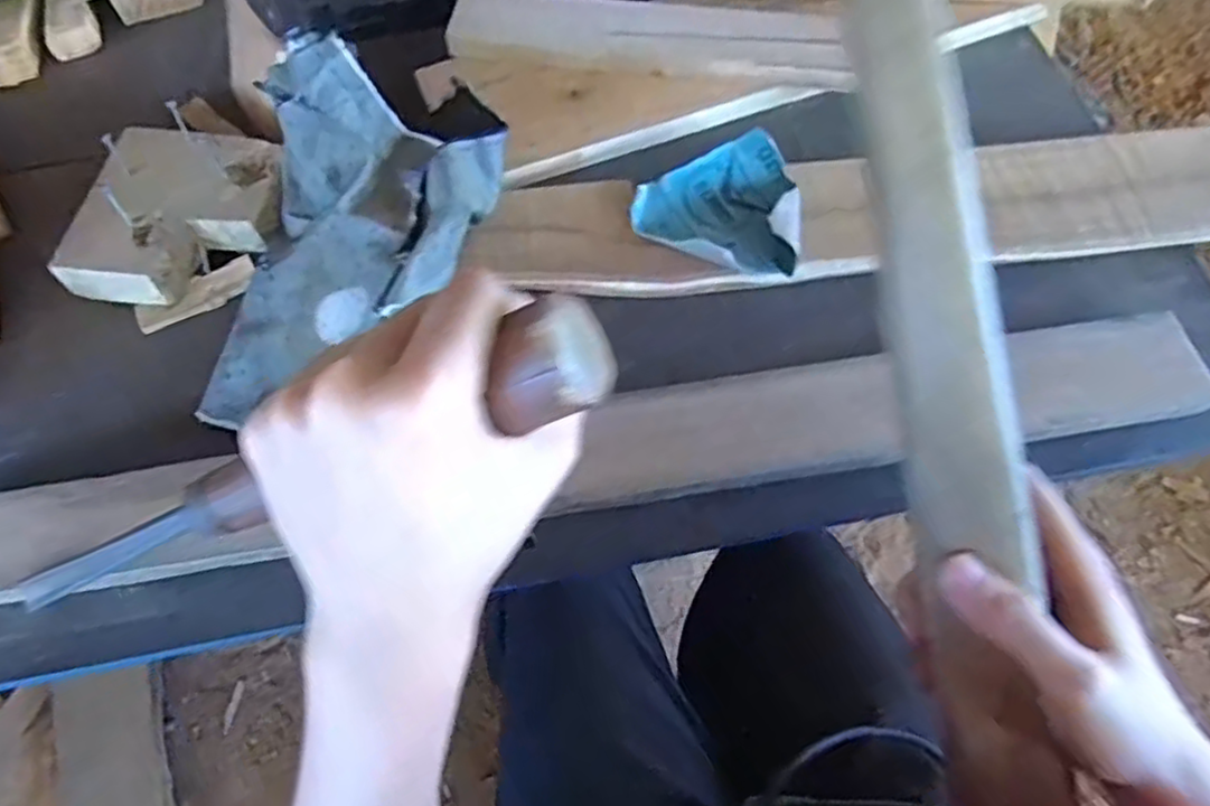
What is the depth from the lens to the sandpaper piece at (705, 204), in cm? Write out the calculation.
Edges: (628, 208), (801, 209)
Real size across the view ~ 9.1 cm
Size in the image = sqrt((801 - 628)**2 + (209 - 208)**2) = 173 px
Focal length ~ 760 px
Distance = focal length * real size / size in the image = 760 * 9.1 / 173 = 40.0 cm
